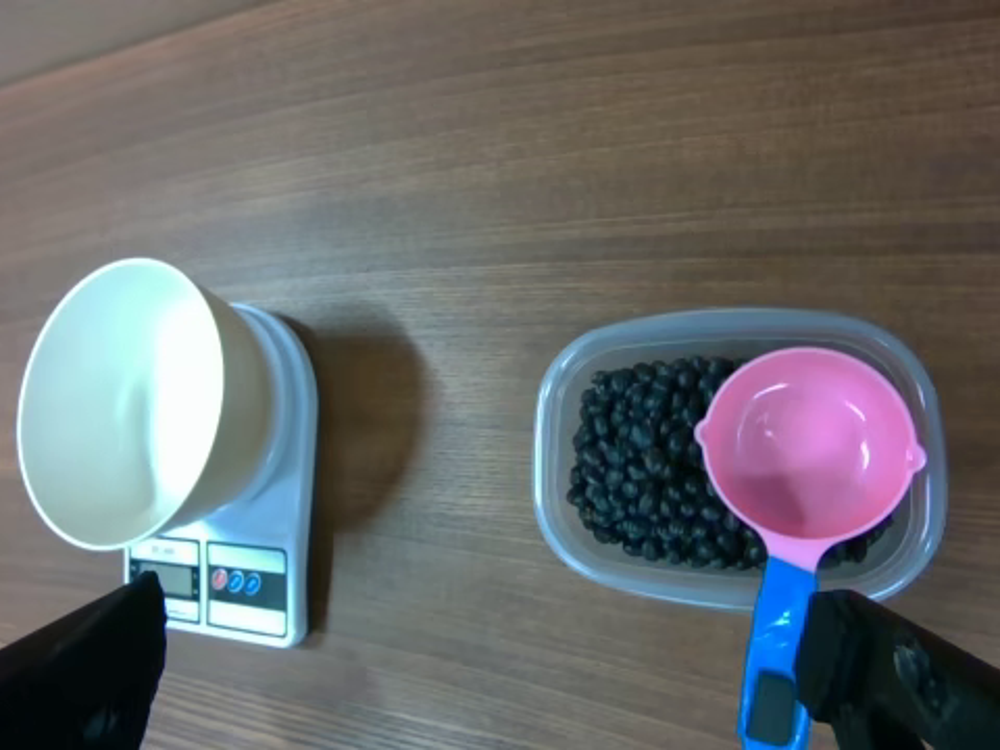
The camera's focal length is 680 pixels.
Q1. Pushing it toward the image centre, which direction does the blue handle at column 776, row 719 go: left or right?
(a) left
(b) right
A1. a

Q2. If the gripper's shell got scuffed by the blue handle at column 776, row 719, which side, left or right in the camera's view, would the scuff least likely be on?
(a) right
(b) left
A2. b

